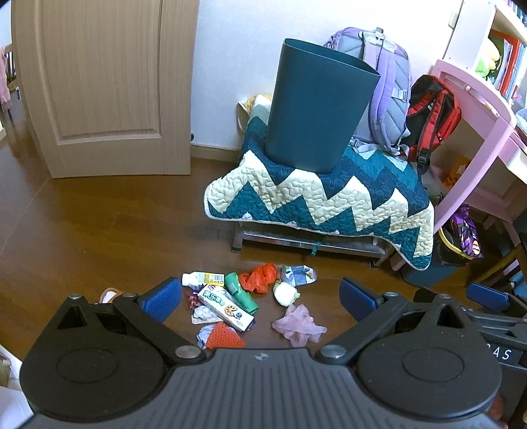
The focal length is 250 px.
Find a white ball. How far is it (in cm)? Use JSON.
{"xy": [285, 294], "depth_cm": 76.9}
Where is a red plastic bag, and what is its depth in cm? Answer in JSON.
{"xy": [260, 277], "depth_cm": 75.3}
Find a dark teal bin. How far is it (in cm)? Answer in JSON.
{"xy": [318, 109], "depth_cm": 46.9}
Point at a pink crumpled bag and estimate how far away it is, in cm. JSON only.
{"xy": [297, 325], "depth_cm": 66.0}
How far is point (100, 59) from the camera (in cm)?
58.9
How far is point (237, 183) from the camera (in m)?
0.60
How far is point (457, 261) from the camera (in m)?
0.68
